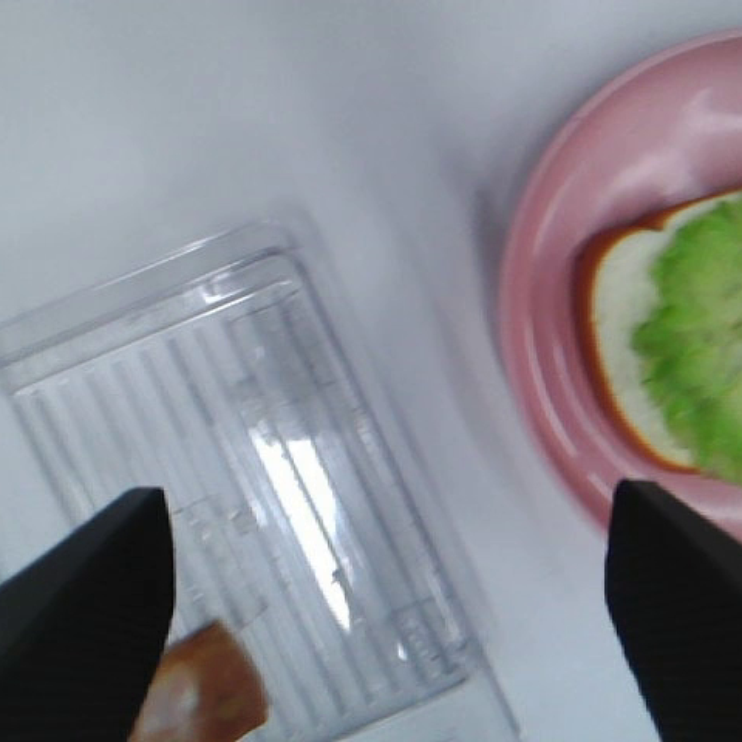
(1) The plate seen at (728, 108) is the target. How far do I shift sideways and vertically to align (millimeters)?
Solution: The offset is 132 mm to the right and 50 mm up.
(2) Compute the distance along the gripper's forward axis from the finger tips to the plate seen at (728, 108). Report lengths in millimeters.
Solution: Close to 200 mm.
